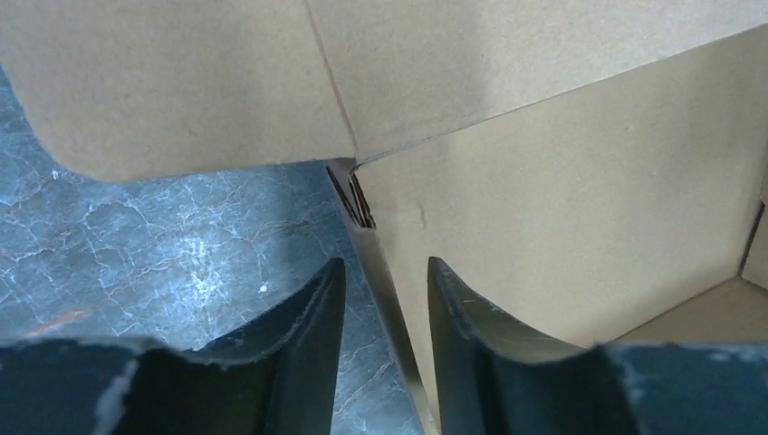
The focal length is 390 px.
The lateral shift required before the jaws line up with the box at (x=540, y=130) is 3.3 in to the right.
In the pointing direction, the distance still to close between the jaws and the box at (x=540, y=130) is 3.5 in.
